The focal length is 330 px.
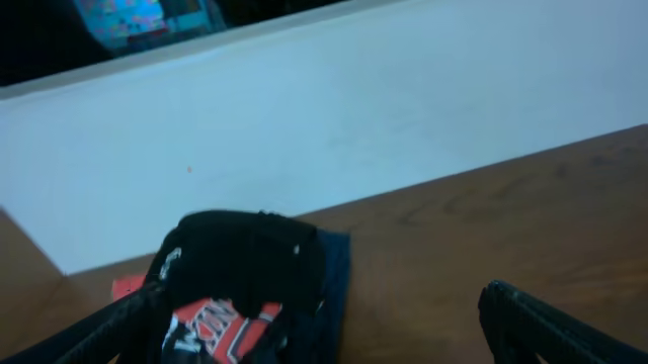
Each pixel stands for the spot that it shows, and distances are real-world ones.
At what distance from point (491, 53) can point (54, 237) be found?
91.7 centimetres

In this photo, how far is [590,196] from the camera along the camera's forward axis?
581mm

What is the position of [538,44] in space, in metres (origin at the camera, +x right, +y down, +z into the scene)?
(0.391, -0.254, 0.602)

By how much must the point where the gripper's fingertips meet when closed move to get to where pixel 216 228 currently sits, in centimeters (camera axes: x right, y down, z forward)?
(-14.5, 2.7, 33.8)

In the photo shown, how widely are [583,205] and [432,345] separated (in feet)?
1.256

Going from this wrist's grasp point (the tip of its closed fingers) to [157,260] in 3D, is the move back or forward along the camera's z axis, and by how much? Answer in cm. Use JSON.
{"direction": "forward", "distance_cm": 29.5}

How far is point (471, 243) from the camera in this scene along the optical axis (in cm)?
54.8

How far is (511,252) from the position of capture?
1.690 ft

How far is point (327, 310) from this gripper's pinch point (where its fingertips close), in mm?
366

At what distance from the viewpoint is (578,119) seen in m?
0.699

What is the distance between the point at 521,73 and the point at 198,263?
651 millimetres

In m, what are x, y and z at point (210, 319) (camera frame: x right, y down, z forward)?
(-0.138, 0.162, 0.388)

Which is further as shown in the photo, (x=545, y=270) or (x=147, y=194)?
(x=147, y=194)

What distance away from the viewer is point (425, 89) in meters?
0.611

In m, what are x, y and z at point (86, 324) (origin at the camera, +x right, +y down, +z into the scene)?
(-0.050, 0.029, 0.067)

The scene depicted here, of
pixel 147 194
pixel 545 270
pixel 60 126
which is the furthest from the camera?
pixel 147 194

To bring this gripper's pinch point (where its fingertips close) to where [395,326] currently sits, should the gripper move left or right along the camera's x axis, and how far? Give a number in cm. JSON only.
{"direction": "right", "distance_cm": 9.6}

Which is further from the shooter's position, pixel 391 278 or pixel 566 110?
pixel 566 110

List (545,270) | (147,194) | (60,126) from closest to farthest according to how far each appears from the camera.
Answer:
(545,270) → (60,126) → (147,194)

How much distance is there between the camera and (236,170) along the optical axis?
636 mm

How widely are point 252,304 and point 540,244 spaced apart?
1.469 ft

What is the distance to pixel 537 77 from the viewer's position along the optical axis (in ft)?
2.077

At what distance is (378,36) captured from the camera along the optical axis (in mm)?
555

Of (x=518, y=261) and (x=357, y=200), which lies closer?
(x=518, y=261)

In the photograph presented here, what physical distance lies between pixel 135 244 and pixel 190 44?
42.4cm

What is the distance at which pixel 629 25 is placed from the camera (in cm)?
61.1

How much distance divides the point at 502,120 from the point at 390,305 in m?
0.449
